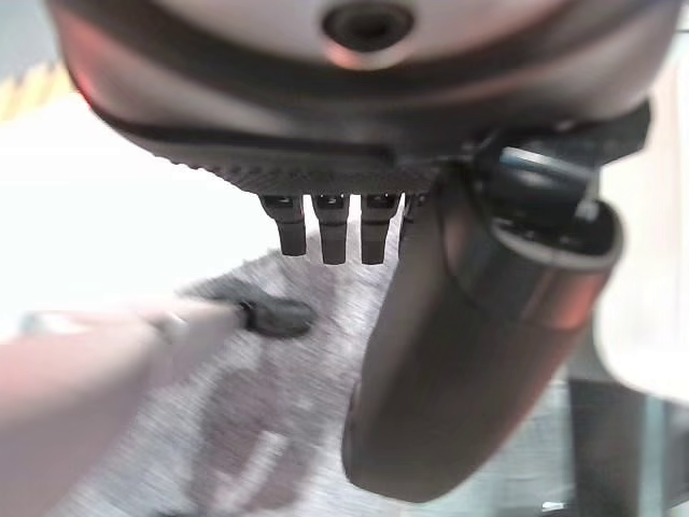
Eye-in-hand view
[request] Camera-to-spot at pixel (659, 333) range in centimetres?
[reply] 22.3cm
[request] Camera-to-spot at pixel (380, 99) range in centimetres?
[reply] 4.6cm
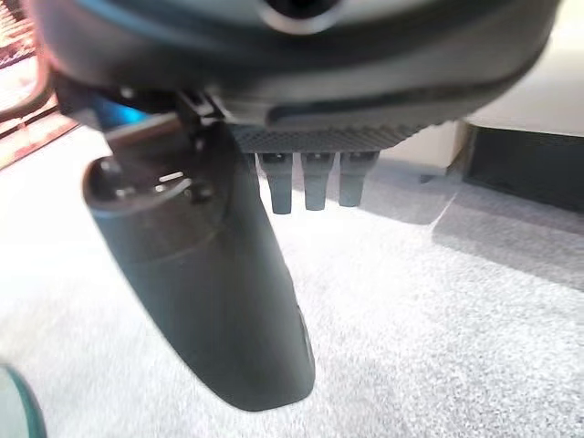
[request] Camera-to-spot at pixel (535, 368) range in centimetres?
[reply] 37.5cm
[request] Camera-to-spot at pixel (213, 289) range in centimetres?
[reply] 6.7cm
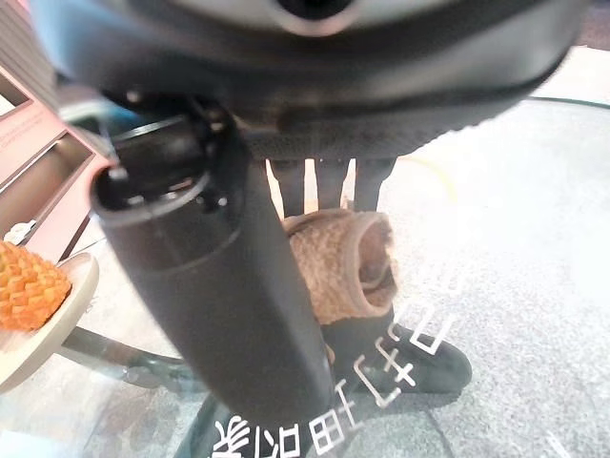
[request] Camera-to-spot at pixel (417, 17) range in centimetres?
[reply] 4.1cm
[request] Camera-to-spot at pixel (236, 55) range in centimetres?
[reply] 4.4cm
